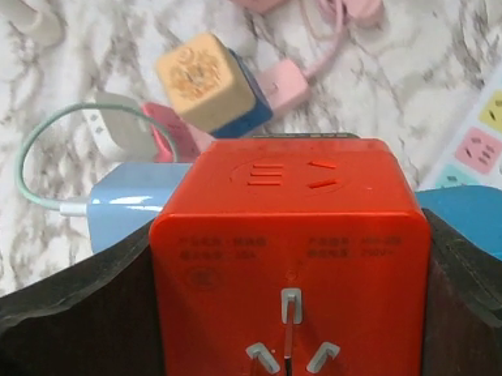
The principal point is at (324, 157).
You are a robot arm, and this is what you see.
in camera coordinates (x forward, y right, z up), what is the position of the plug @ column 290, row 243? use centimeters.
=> (11.0, -0.7, -1.8)
